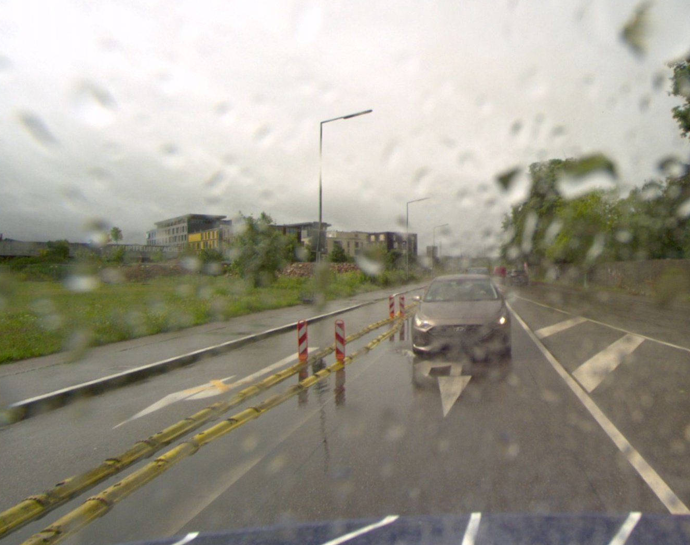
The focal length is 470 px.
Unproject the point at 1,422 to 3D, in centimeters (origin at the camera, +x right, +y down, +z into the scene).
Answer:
(-357, 167, 650)

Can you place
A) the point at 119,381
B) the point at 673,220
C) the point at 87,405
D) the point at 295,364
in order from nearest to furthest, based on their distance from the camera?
the point at 87,405, the point at 119,381, the point at 295,364, the point at 673,220

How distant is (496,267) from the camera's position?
68.2 m

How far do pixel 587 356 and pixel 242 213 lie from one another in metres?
29.0

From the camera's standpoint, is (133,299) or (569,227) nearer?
(133,299)

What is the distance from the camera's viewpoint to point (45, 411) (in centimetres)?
689

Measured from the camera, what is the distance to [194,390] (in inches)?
310

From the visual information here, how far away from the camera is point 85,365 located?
964 centimetres

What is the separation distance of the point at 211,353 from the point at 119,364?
4.76 ft

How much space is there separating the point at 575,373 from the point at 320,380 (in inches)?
163

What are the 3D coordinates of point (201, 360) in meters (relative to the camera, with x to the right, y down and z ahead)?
(-2.43, 1.63, 9.85)

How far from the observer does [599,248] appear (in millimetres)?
33298

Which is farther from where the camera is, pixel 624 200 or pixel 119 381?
pixel 624 200

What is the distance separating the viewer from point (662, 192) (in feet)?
219

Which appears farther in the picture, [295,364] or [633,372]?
[295,364]

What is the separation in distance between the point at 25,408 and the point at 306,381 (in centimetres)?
334

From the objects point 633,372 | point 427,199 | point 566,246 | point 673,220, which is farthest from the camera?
point 673,220

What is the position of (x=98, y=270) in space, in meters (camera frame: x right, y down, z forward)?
(-29.09, -0.16, 71.09)

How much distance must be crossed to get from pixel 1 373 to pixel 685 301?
76.3 ft

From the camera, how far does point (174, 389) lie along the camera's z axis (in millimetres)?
7976

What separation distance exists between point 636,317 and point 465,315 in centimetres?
948

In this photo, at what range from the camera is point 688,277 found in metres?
19.4

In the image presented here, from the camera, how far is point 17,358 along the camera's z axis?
973cm
